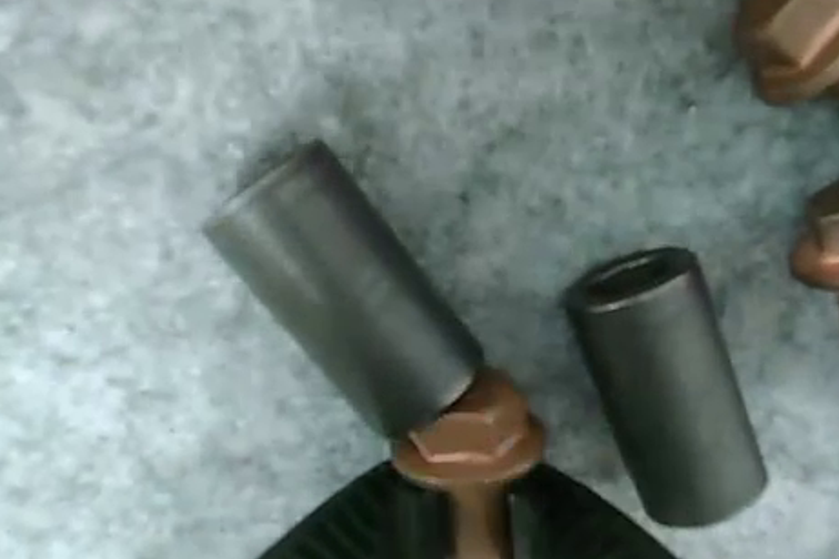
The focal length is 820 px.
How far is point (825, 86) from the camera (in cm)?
9.4
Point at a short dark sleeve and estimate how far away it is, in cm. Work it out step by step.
Pixel: (663, 386)
Edges: (620, 257), (723, 520)
Size in pixels = √((723 - 620)² + (520 - 257)²) = 282 px
True size ≈ 3.7 cm
Distance from the camera = focal length · true size / size in pixels = 820 · 3.7 / 282 = 10.8 cm
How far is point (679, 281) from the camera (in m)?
0.10
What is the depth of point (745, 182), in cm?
11.1
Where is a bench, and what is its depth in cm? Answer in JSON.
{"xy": [368, 24], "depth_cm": 10.2}
